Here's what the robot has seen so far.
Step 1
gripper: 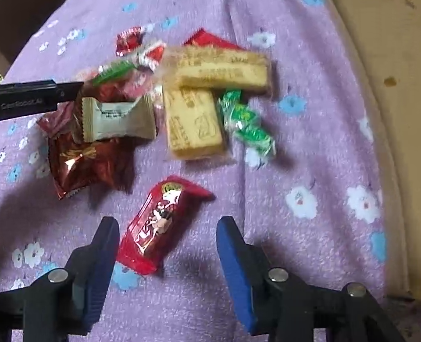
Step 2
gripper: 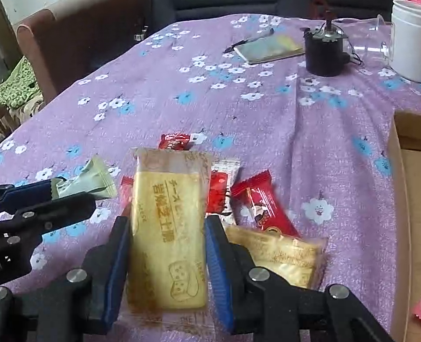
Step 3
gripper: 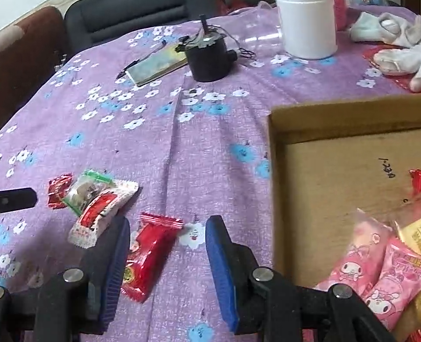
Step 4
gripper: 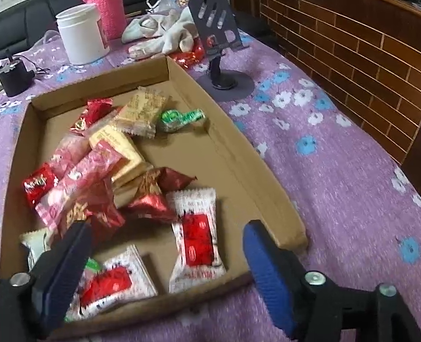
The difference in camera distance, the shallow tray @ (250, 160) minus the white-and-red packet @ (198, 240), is 3.7 cm.
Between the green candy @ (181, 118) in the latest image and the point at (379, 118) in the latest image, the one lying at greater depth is the point at (379, 118) in the latest image.
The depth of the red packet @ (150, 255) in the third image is 18.5 cm.
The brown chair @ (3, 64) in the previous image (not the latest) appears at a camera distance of 105.8 cm.
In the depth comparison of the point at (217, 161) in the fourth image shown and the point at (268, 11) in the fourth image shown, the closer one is the point at (217, 161) in the fourth image shown.
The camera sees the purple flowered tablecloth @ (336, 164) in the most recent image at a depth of 23.3 cm.
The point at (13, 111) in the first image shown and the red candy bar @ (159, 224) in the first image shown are 13.2 cm apart.
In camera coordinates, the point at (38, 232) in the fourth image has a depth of 18.7 cm.
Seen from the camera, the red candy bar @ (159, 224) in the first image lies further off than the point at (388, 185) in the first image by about 3.3 cm.
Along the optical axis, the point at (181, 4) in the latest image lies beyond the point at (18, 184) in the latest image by 84.7 cm.
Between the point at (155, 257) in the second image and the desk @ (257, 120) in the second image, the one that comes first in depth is the point at (155, 257) in the second image.
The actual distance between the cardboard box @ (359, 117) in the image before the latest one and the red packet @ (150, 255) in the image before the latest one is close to 21.1 cm.
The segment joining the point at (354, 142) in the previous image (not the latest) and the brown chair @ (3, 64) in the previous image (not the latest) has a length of 159.1 cm.
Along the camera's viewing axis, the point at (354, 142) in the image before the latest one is 22.5 cm out.
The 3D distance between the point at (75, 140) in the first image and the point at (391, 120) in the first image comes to 22.6 cm.
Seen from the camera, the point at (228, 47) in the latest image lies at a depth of 31.1 cm.
